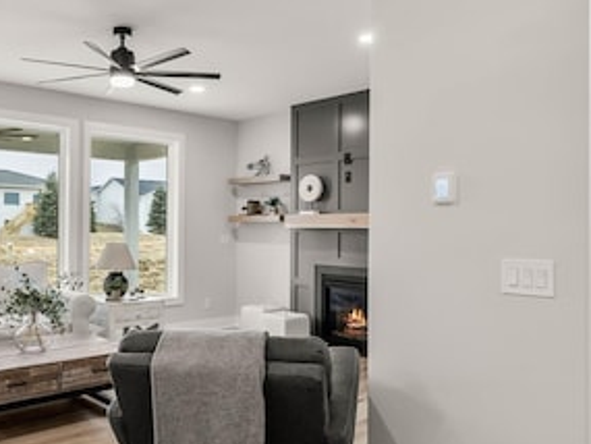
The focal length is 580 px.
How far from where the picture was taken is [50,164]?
5.83 meters

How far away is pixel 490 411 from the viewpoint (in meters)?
2.15

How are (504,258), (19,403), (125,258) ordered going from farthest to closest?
(125,258) → (19,403) → (504,258)

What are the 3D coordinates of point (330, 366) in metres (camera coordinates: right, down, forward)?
(0.12, 0.54, 2.17)

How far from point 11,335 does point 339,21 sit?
337 cm

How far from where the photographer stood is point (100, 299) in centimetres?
604

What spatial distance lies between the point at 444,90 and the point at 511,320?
2.89 feet

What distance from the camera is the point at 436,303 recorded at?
2.31 metres

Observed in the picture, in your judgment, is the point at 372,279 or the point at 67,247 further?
the point at 67,247

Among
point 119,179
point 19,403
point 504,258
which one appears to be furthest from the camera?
point 119,179

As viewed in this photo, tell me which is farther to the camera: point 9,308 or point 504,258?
point 9,308

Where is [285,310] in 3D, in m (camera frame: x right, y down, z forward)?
(-0.16, 1.01, 6.59)

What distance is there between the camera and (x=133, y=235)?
22.2 ft

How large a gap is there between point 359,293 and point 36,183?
11.7 feet

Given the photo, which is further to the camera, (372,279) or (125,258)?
(125,258)

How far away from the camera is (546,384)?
2.03 metres

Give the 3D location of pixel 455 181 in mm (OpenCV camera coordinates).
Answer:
(576, -146, 2261)

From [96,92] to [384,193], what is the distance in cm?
432

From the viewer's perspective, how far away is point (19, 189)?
221 inches

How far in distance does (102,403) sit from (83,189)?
268 cm

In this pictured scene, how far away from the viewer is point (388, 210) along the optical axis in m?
2.47

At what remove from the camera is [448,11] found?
2303 millimetres

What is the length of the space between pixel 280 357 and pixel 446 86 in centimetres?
120
